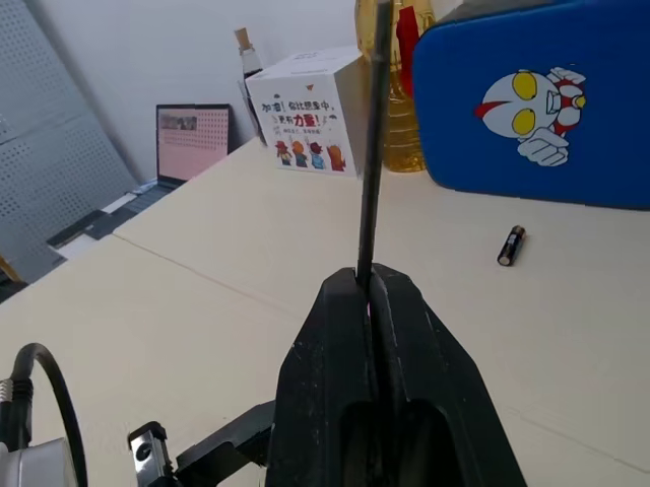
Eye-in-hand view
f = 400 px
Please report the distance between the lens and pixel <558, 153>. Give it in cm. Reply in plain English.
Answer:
Depth: 37.0 centimeters.
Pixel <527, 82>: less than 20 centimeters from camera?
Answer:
no
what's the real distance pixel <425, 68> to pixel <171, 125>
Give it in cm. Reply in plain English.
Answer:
84.6 centimeters
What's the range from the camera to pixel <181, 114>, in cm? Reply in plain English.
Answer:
The camera is 101.9 centimeters from pixel <181, 114>.
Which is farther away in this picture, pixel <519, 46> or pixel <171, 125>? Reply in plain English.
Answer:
Pixel <171, 125> is further away.
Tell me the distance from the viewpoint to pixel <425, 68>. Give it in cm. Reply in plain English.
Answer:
39.4 centimeters or so.
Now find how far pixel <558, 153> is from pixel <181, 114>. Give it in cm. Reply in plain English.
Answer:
It comes to 90.5 centimeters.
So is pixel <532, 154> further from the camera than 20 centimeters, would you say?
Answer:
yes
